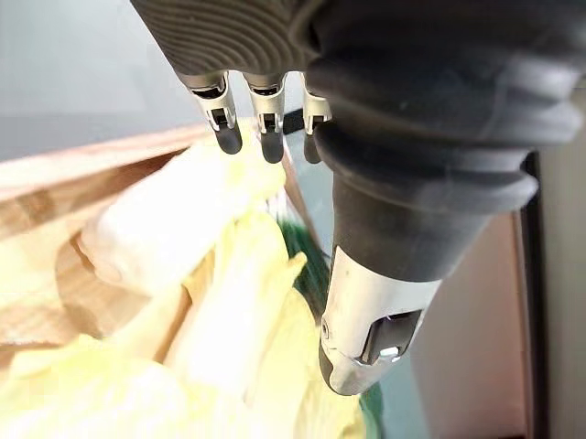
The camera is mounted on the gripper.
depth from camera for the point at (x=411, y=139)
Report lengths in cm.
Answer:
5.5 centimetres
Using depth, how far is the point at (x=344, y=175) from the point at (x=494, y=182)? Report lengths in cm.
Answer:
3.1 centimetres
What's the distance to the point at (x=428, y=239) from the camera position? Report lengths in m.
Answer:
0.068 metres
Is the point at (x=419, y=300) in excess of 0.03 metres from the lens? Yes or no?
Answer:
yes
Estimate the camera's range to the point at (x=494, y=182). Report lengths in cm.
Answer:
5.8 centimetres
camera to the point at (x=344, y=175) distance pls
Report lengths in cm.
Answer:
6.5 centimetres
